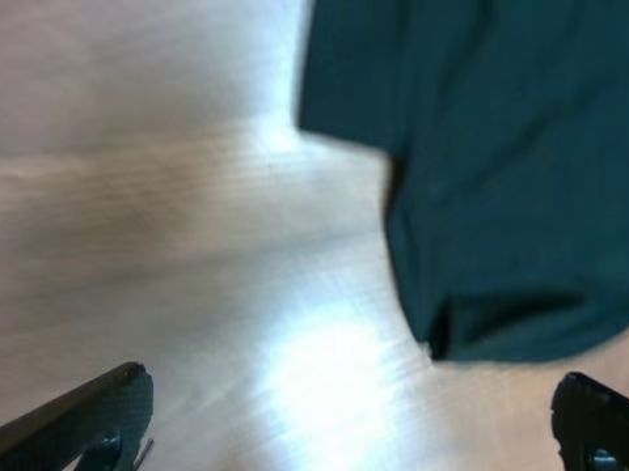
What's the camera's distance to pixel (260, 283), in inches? approx. 10.7in
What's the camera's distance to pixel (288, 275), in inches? approx. 10.8in
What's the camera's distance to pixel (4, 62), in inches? approx. 8.7in
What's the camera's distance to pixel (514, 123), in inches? approx. 10.7in
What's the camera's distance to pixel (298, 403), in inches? approx. 11.9in
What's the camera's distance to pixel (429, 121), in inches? approx. 10.3in
